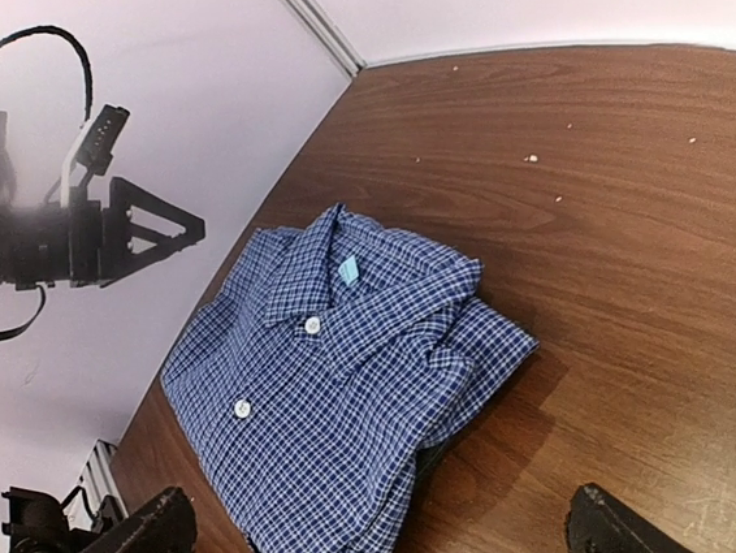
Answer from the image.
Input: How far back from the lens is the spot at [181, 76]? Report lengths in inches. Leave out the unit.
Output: 20
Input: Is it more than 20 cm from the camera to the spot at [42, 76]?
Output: yes
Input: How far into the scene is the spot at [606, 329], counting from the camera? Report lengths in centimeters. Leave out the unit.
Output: 25
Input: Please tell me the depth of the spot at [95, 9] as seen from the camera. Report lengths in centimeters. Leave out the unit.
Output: 41
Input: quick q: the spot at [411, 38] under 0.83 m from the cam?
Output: yes
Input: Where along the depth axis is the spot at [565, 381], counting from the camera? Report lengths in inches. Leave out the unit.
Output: 10
